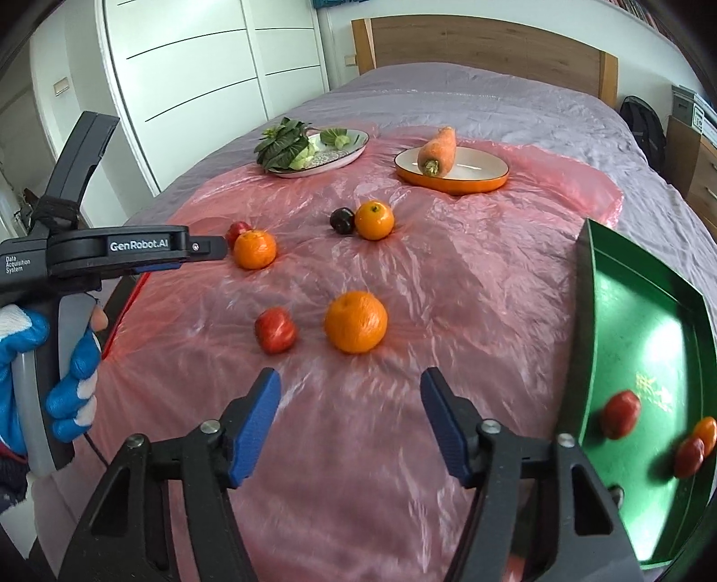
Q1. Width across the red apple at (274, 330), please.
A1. Approximately 3.1 cm.

